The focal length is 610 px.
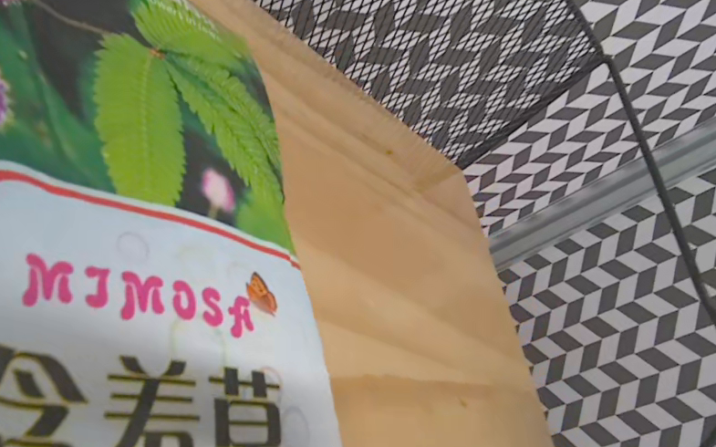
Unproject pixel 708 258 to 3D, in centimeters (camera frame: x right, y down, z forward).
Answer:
(34.3, 3.1, 68.6)

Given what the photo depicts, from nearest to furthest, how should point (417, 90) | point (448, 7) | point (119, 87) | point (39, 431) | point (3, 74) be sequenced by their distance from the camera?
point (39, 431) → point (3, 74) → point (119, 87) → point (448, 7) → point (417, 90)

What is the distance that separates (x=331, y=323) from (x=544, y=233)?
0.65m

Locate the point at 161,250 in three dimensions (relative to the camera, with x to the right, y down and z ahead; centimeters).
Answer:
(-4.1, 0.5, 12.4)

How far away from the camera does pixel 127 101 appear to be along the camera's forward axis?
0.14 meters

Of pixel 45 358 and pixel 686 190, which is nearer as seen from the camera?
pixel 45 358

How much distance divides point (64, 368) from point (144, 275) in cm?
2.8

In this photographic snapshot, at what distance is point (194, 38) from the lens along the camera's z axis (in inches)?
6.77

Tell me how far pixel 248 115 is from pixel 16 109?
78mm

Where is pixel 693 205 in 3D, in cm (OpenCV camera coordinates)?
(34.0, -1.9, 70.7)

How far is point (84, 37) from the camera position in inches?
5.25

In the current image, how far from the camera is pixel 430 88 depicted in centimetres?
53.6

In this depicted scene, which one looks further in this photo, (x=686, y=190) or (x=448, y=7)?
(x=686, y=190)

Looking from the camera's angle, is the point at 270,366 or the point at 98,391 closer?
the point at 98,391

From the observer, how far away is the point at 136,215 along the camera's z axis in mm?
122

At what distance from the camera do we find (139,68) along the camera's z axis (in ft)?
0.48

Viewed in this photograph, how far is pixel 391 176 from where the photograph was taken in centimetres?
25.8

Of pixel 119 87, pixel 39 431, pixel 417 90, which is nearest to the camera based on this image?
pixel 39 431

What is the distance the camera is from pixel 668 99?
2.103 ft

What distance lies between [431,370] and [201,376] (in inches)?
4.54

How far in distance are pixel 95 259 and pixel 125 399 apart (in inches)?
0.99

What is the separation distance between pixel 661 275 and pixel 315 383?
65.8cm

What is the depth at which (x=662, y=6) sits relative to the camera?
1.772 ft
